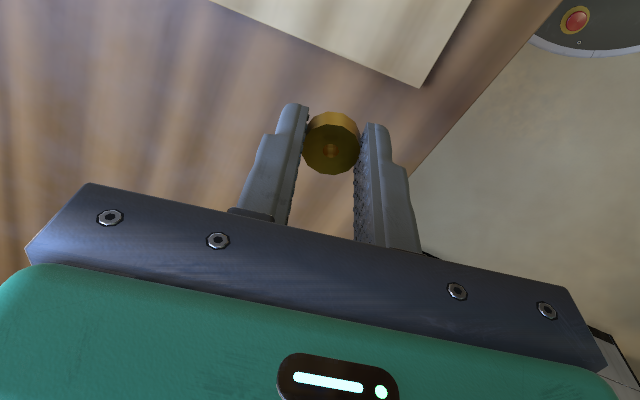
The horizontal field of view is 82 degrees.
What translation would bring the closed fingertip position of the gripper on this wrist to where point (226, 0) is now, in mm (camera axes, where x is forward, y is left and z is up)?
(46, 59, 84)

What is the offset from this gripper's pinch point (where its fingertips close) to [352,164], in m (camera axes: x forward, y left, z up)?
(-0.006, -0.008, -0.014)

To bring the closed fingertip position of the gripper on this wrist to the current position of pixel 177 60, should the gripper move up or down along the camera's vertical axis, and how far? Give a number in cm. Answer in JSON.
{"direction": "up", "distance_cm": 6.2}

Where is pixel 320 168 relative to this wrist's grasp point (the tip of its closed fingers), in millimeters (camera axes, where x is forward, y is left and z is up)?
(-3, 5, -16)

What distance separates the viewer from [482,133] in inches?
43.72

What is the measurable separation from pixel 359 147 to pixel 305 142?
22 millimetres

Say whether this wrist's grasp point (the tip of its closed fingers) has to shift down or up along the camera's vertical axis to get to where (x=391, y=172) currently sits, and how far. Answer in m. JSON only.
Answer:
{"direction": "down", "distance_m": 0.020}

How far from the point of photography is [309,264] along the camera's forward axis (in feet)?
0.241

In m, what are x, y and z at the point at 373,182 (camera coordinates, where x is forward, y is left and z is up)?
(0.124, -0.018, 0.006)

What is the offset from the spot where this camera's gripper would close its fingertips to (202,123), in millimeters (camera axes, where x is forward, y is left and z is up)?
(107, 92, 27)

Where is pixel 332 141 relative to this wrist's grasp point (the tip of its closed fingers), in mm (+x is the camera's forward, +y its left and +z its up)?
(-12, 0, -5)

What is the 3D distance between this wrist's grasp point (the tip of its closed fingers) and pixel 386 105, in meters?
0.103

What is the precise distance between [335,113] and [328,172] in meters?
0.025

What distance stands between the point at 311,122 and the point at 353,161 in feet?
0.079

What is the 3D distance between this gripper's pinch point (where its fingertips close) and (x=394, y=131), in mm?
113

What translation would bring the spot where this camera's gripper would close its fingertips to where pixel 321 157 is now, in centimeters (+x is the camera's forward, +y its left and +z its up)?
(-0.7, 0.5, -1.1)

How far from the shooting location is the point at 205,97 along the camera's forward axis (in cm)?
25.6

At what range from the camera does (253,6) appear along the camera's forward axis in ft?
0.687

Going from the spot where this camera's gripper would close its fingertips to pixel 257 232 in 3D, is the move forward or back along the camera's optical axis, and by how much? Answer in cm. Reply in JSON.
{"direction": "back", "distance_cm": 8.6}

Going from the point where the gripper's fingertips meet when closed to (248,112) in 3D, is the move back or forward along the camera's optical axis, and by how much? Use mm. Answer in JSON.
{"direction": "forward", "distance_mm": 99}
